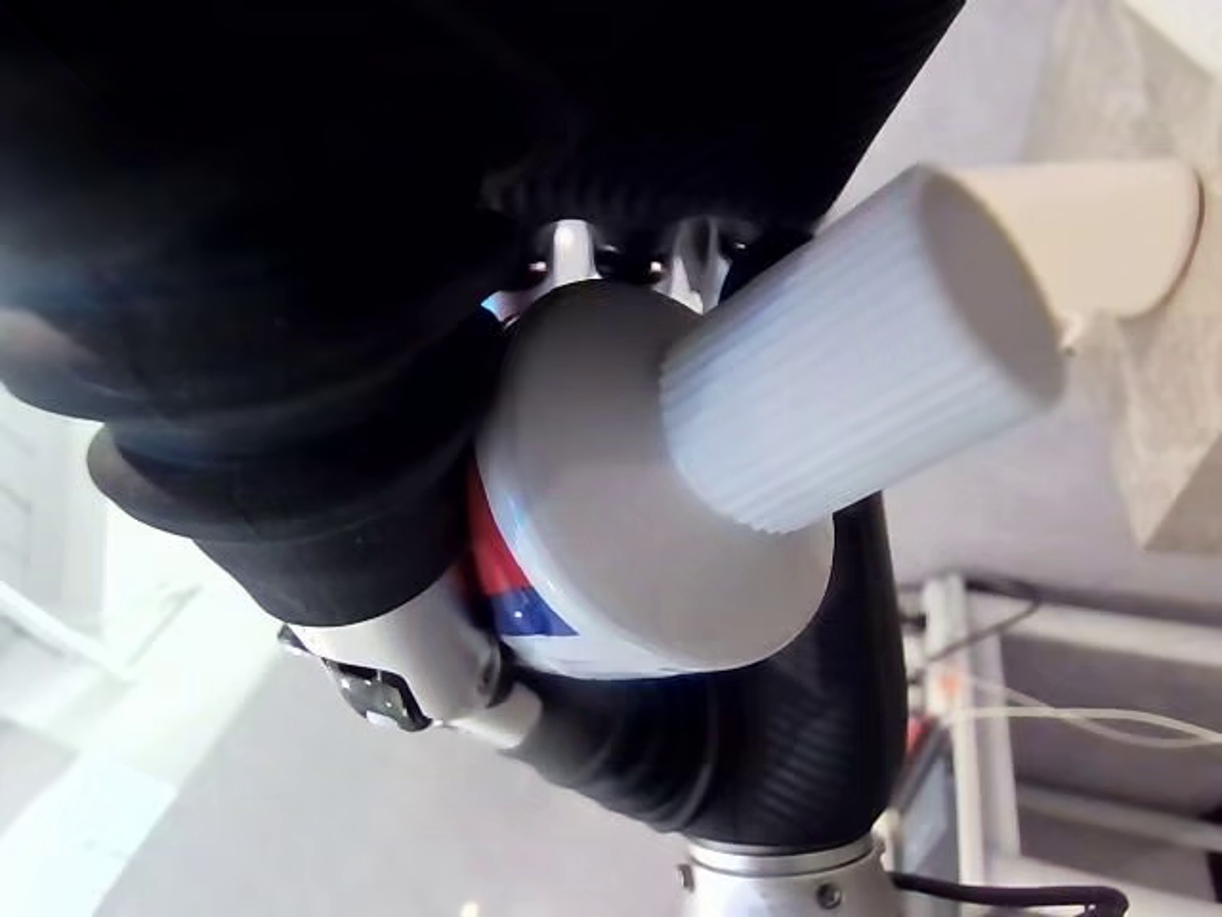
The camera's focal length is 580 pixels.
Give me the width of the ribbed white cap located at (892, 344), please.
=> 37 millimetres
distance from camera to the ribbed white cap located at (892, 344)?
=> 76 millimetres
